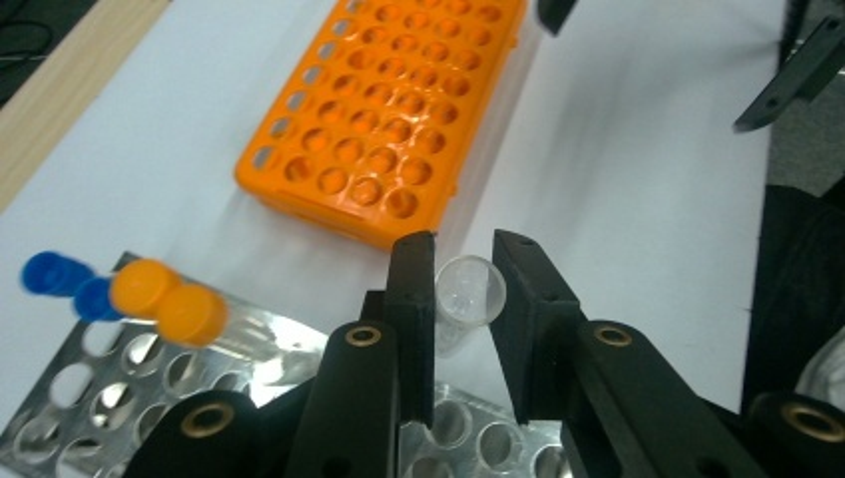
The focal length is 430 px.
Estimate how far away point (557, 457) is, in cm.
17.6
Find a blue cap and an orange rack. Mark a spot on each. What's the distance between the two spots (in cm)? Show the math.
Blue cap: pixel (54, 273), depth ≈ 16.0 cm
Orange rack: pixel (349, 162), depth ≈ 25.9 cm
Gap in the image plane ≈ 11.0 cm
Depth gap = 25.9 - 16.0 = 9.9 cm
Straight-line distance = √(gap in the image plane² + depth gap²) = √(11.0² + 9.9²) = 14.8 cm
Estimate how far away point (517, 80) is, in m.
0.34
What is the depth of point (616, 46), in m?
0.34
